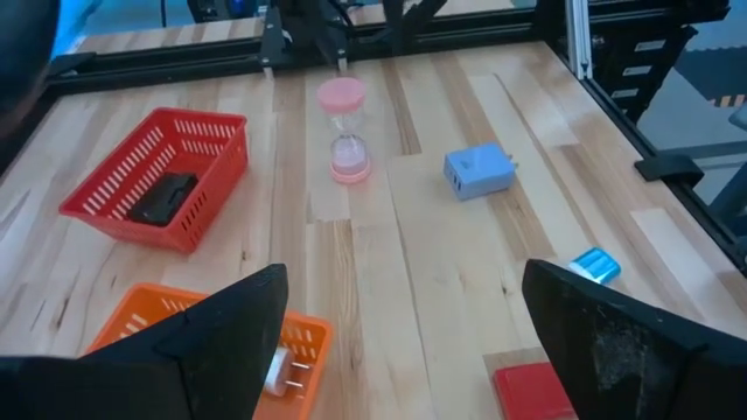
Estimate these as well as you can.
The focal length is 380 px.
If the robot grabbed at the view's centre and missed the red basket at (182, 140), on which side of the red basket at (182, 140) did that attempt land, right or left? right
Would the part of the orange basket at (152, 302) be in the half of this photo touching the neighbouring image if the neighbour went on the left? yes
